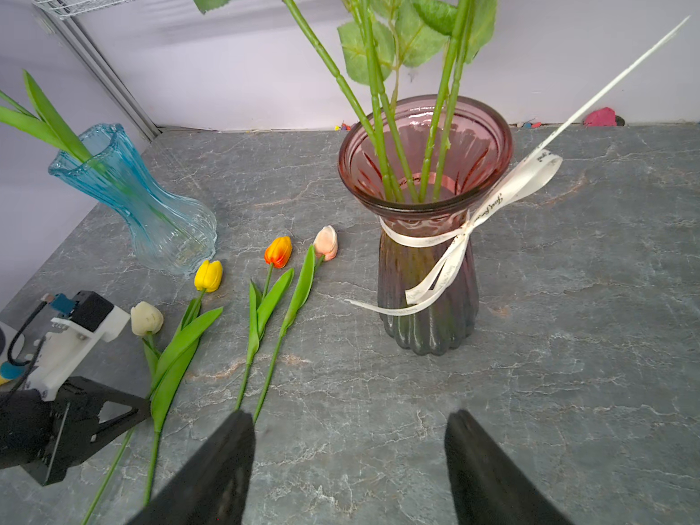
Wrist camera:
Q: Give the depth of the point at 26,210 relative to the camera. I need it in metres. Just the number.
A: 0.578
Q: Range to the point at 548,95? I need it in metres. Just the number.
A: 0.440
Q: Under 0.5 meters from the camera, the point at 121,462?
A: yes
